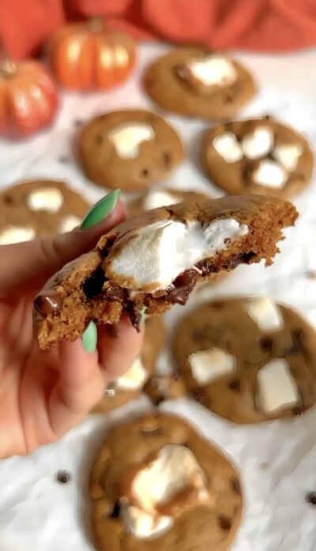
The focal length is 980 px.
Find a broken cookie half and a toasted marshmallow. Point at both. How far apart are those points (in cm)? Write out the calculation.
Broken cookie half: pixel (157, 262), depth: about 30.6 cm
Toasted marshmallow: pixel (168, 251), depth: about 30.7 cm
Gap across the image: about 0.5 cm
Depth gap = 30.7 - 30.6 = 0.1 cm
Straight-line distance = sqrt(gap across the image^2 + depth gap^2) = sqrt(0.5^2 + 0.1^2) = 0.5 cm
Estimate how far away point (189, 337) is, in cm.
44.7
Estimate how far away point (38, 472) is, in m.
0.42
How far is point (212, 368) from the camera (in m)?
0.44
